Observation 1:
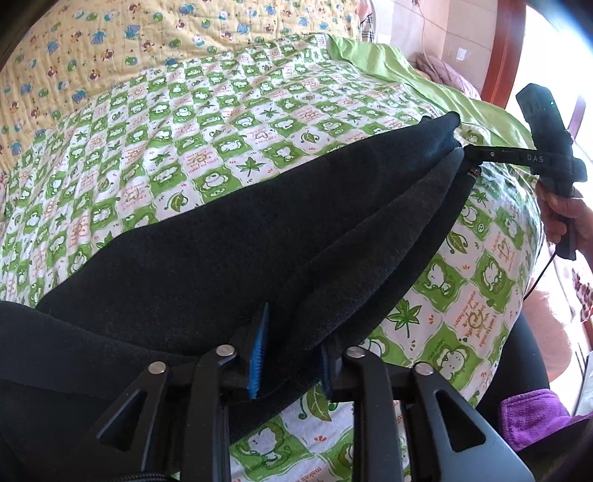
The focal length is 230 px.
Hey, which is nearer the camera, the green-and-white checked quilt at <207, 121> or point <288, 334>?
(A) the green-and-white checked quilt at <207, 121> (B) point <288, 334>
B
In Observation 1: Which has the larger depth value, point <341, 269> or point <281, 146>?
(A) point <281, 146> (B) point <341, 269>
A
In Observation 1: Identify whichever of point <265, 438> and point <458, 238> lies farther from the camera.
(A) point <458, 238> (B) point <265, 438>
A
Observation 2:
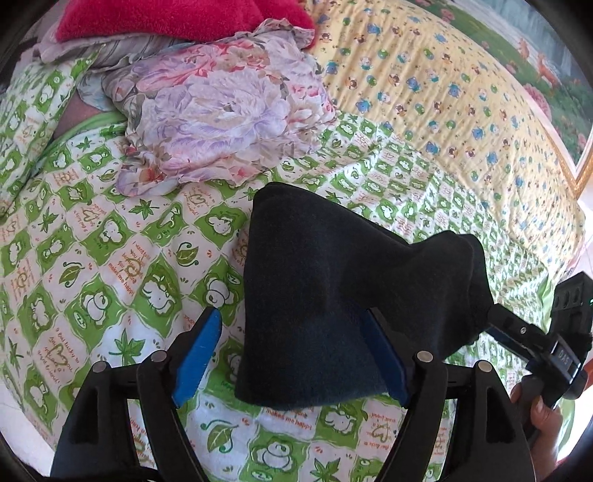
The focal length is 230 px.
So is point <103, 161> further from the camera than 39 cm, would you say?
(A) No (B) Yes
A
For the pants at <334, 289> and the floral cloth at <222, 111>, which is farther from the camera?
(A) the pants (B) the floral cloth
B
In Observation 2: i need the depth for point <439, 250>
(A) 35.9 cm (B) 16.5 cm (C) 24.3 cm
B
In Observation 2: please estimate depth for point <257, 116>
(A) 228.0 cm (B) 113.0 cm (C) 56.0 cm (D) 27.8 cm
D
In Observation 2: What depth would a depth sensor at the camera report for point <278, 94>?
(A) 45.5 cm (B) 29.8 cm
B
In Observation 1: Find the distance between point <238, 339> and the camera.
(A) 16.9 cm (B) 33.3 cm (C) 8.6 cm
C
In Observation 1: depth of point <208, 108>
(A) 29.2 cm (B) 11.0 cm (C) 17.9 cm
A
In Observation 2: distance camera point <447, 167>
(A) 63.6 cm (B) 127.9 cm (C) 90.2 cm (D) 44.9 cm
D
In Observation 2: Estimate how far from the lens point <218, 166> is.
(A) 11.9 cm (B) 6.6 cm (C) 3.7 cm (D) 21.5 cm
D
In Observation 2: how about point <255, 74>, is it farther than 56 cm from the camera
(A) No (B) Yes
A
